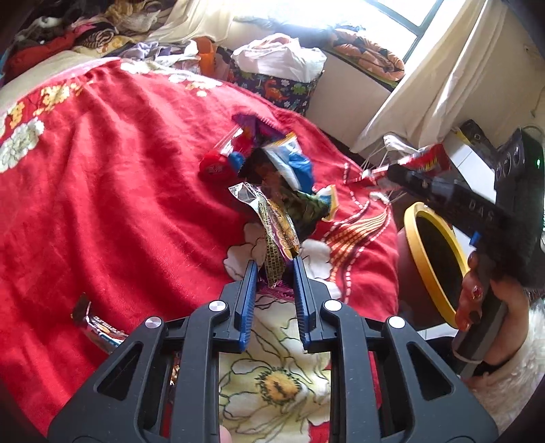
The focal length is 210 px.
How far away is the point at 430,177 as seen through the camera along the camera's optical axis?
0.434 ft

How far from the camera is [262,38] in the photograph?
109.9 centimetres

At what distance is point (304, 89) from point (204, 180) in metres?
1.025

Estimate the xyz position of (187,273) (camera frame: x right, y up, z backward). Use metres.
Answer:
(-0.054, -0.036, -0.123)

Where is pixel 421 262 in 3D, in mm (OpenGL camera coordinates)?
(214, -65, -241)

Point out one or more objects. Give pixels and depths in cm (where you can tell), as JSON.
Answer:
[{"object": "blue glove", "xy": [300, 167], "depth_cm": 18.5}, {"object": "yellow-rimmed black bin", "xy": [419, 245], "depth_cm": 25.3}, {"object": "dark candy bar wrapper", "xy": [99, 327]}, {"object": "red flowered blanket", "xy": [119, 204], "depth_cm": 12.0}, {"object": "clear yellow-brown wrapper", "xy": [278, 234]}]

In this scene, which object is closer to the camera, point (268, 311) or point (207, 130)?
point (268, 311)

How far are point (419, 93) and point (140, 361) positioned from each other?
4.761ft

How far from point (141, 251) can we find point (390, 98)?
4.411ft

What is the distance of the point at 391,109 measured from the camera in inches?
38.89

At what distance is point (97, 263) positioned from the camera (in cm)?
9.7

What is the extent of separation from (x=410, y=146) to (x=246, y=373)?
4.505 feet

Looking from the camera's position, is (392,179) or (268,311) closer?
(268,311)

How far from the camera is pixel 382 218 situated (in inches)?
11.08

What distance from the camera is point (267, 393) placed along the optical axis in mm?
90

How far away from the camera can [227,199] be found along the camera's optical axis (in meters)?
0.183

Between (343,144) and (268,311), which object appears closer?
(268,311)

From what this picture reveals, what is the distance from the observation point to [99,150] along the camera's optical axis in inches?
5.64
